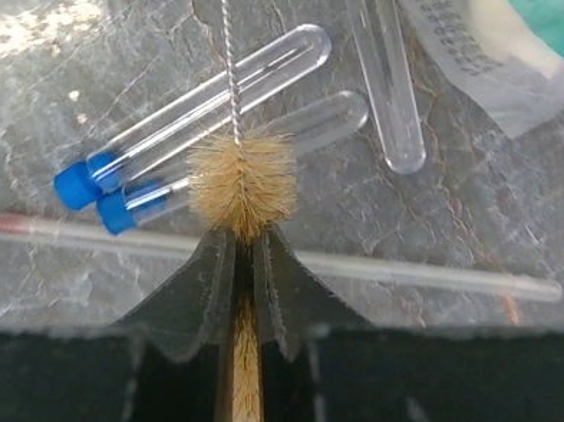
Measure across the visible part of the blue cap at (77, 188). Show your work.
Actual size ≈ 1.2 cm
Edge pixels: (67, 168), (85, 204)
Size in the image = sqrt((85 - 67)^2 + (204 - 168)^2) = 40 px
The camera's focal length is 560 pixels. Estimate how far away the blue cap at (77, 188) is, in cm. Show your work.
Distance from the camera = focal length * actual size / size in the image = 560 * 1.2 / 40 = 16.8 cm
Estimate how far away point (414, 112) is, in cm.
16.7
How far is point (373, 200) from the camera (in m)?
0.19
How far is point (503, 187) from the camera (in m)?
0.19
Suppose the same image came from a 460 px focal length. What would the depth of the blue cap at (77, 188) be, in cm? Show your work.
Distance from the camera = focal length * actual size / size in the image = 460 * 1.2 / 40 = 13.8 cm
